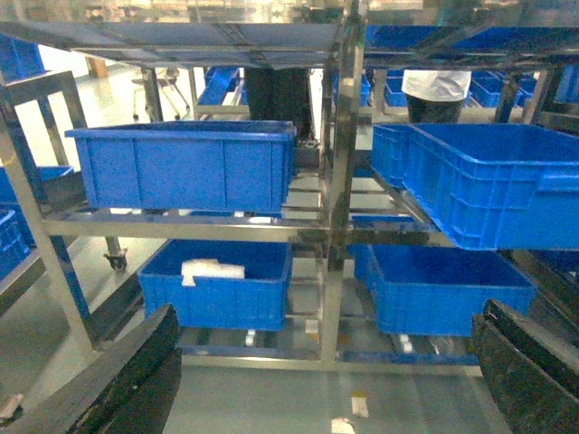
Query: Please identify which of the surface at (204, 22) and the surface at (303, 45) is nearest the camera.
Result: The surface at (204, 22).
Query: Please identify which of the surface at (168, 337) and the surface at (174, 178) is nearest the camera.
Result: The surface at (168, 337).
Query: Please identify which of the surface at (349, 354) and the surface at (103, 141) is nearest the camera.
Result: The surface at (103, 141).
